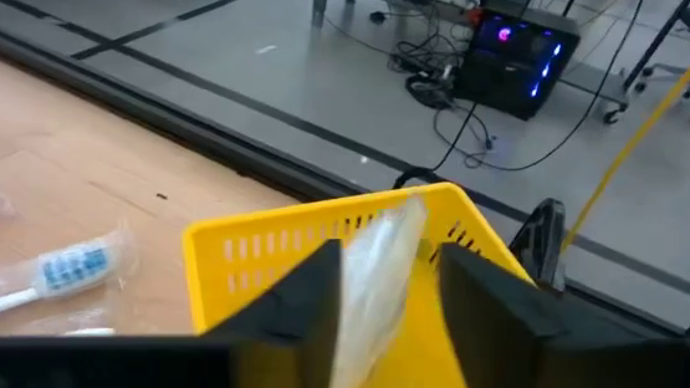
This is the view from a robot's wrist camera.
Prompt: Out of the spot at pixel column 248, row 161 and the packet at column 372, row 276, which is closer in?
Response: the packet at column 372, row 276

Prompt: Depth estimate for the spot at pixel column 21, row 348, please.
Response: about 1.4 in

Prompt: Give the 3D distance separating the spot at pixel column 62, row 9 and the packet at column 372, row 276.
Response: about 112.4 in

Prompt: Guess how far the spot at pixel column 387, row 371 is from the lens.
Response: about 8.2 in

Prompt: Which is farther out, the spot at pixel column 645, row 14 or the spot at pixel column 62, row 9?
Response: the spot at pixel column 645, row 14

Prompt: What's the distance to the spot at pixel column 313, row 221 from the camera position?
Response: about 8.0 in

